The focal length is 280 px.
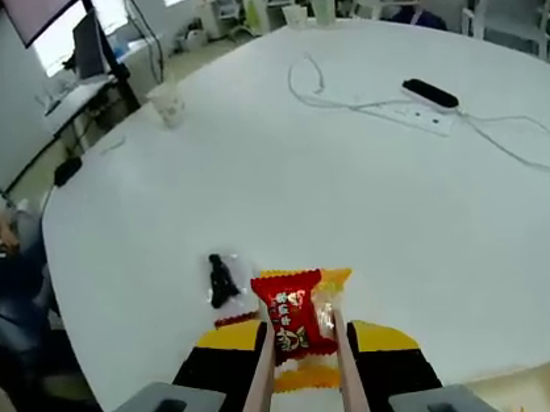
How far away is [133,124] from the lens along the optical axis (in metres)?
0.649

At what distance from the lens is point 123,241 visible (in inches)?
14.62

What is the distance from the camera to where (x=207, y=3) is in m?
3.529

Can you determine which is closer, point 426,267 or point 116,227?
point 426,267

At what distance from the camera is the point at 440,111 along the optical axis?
1.273 ft

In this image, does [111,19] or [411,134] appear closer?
[411,134]

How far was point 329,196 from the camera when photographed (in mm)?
331

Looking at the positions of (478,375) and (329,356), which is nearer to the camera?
(329,356)

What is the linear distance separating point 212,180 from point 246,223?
0.106m

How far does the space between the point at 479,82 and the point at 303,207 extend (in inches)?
19.08

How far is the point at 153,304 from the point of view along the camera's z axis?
0.291m

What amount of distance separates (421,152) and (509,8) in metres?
1.385

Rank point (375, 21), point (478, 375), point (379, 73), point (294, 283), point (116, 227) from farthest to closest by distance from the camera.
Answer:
1. point (375, 21)
2. point (379, 73)
3. point (116, 227)
4. point (478, 375)
5. point (294, 283)

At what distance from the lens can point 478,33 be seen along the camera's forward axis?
99.9 cm

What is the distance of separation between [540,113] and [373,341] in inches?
22.54

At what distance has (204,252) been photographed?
1.062 ft

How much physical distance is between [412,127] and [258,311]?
345mm

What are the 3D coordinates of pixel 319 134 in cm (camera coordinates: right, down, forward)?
(6.7, -10.9, 41.5)

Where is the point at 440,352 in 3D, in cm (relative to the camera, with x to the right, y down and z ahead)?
(13.8, 13.0, 18.6)

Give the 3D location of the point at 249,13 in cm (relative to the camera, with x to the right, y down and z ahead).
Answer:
(-45.2, -274.4, 331.2)

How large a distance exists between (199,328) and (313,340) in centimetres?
19.5

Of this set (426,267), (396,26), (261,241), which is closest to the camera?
(426,267)

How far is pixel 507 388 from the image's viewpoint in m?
0.131
